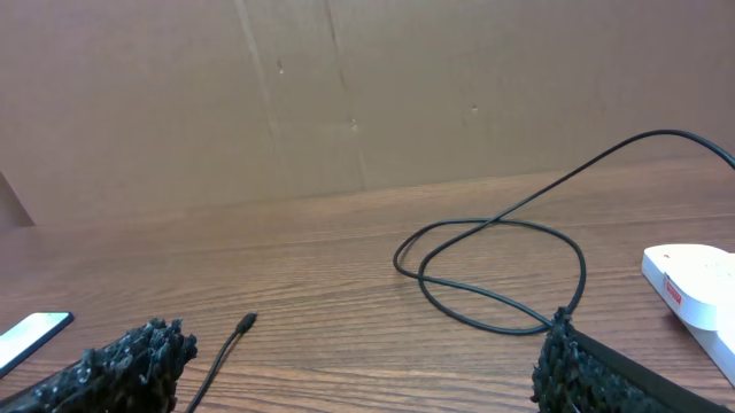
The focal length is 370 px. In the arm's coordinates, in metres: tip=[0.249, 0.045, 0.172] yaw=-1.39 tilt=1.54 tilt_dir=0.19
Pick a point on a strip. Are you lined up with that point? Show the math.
Strip: pixel (695, 281)
Where the gripper would land if lowered straight down: below the picture
Offset right in the picture ≈ 0.210 m
Offset up in the picture ≈ 0.143 m
Picture right, in the arm's axes = (cos(yaw), sin(yaw)) = (cos(-1.39), sin(-1.39)) = (0.180, -0.984)
Picture up, in the arm's axes = (-sin(yaw), cos(yaw)) = (0.984, 0.180)
Move = offset right × picture right + offset up × picture up = 0.210 × (0.180, -0.984) + 0.143 × (0.984, 0.180) = (0.179, -0.181) m
Goal = tip + move = (0.249, 0.045) + (0.179, -0.181) = (0.428, -0.136) m
Length of the move = √(0.179² + (-0.181)²) = 0.255 m
Lined up (within 0.02 m)? 0.255 ≥ 0.02, so no
